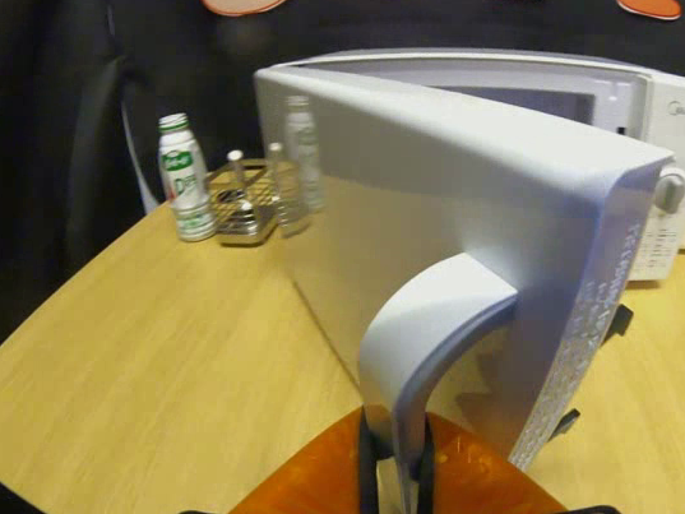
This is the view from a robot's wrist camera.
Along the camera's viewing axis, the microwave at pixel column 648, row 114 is two hundred sixty-three millimetres out.
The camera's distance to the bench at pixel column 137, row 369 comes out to three hundred sixty-five millimetres.
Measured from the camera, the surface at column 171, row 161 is five hundred ten millimetres away.
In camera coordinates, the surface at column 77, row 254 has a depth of eight hundred eighty-two millimetres.
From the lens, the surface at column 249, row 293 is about four hundred fifty millimetres away.
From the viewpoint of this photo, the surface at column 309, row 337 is three hundred eighty-two millimetres away.
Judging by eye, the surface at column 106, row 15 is seven hundred thirty-five millimetres from the camera.
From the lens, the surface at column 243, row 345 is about three hundred eighty-three millimetres away.
